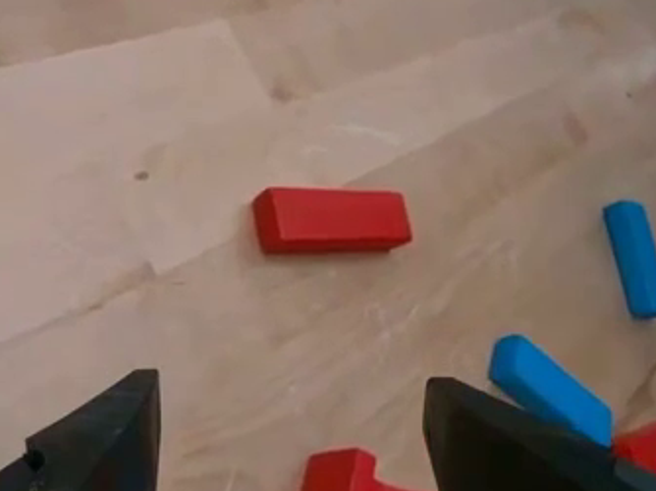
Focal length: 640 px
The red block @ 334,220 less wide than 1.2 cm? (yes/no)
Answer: no
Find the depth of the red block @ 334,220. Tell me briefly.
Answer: The distance between the lens and the red block @ 334,220 is 27.6 cm.
